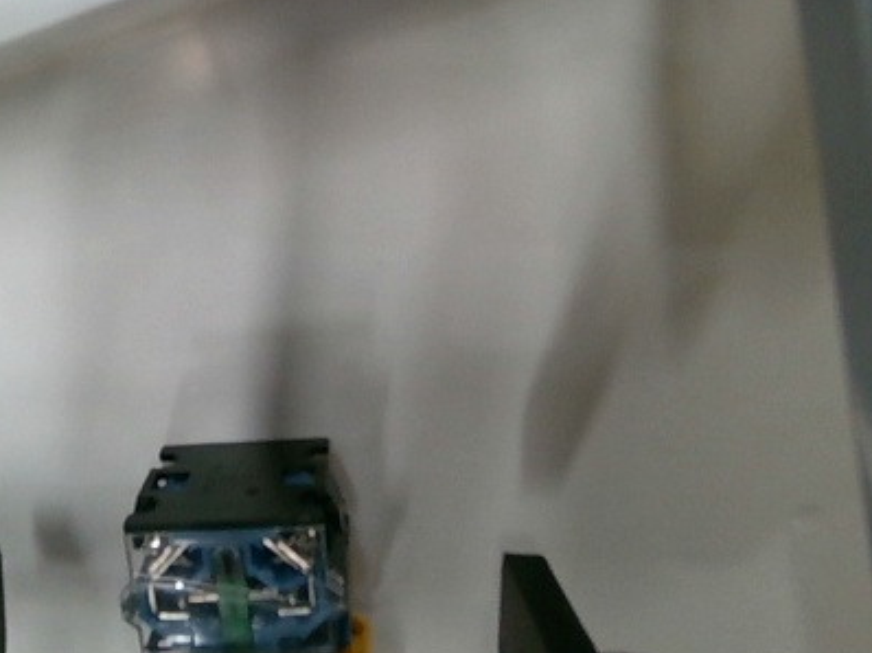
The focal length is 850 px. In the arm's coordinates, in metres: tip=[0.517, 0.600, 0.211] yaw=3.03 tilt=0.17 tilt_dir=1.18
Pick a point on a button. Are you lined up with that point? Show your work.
Button: at (233, 579)
Going straight down, the gripper lands at: (258, 570)
Offset right in the image ≈ -0.002 m
Offset up in the image ≈ 0.013 m
Image right, in the arm's axes = (cos(yaw), sin(yaw)) = (cos(3.03), sin(3.03)) = (-0.994, 0.111)
Image up, in the arm's axes = (-sin(yaw), cos(yaw)) = (-0.111, -0.994)
Move = offset right · image right + offset up · image up = -0.002 · (-0.994, 0.111) + 0.013 · (-0.111, -0.994) = (0.001, -0.013) m
Goal = tip + move = (0.517, 0.600) + (0.001, -0.013) = (0.518, 0.587) m
Length of the move = √(0.001² + (-0.013)²) = 0.013 m
Lined up (within 0.02 m)? 0.013 < 0.02, so yes
